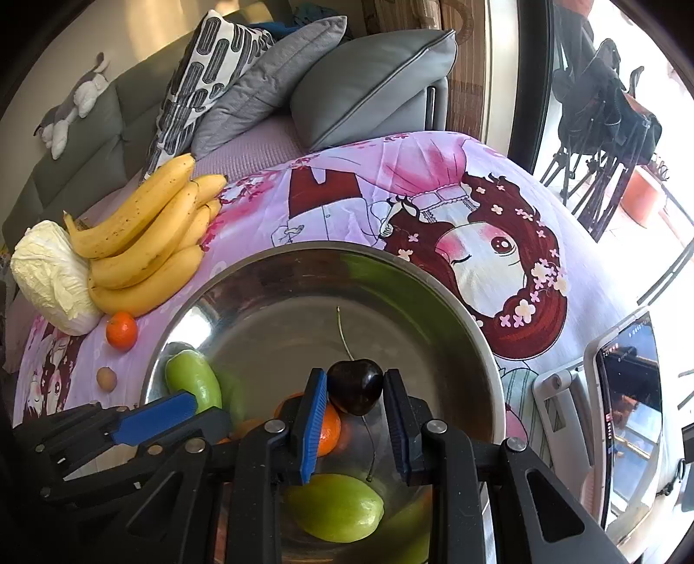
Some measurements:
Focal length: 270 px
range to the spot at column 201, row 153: 40.6 centimeters
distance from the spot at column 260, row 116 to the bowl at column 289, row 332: 48.5 centimeters
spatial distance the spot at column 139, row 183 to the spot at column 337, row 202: 53.3 centimeters
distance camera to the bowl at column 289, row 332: 19.0 centimeters
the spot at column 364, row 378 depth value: 11.9 centimeters
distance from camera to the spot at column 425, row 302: 15.7 centimeters
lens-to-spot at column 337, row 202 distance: 26.4 centimeters
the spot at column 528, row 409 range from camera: 13.3 centimeters
